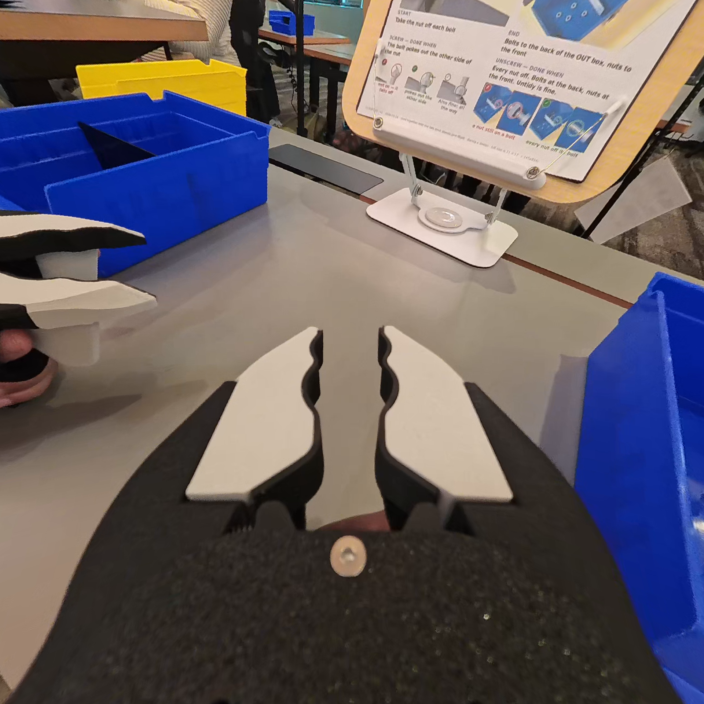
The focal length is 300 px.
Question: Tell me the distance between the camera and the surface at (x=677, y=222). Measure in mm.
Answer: 2516

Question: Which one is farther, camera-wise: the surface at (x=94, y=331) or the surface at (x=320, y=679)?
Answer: surface at (x=94, y=331)

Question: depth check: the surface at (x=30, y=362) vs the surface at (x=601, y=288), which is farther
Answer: surface at (x=601, y=288)

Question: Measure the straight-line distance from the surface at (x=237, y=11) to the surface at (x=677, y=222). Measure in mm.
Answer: 3508

